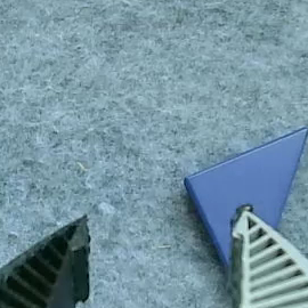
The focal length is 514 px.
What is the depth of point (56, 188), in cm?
18.9
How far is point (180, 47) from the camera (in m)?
0.202
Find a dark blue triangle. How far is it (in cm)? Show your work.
Pixel: (251, 187)
Edge pixels: (244, 153), (275, 226)
Size in the image = √((275 - 244)² + (226 - 153)²) = 79 px
Actual size ≈ 2.6 cm
Depth = focal length × actual size / size in the image = 514 × 2.6 / 79 = 16.9 cm
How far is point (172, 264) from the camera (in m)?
0.176
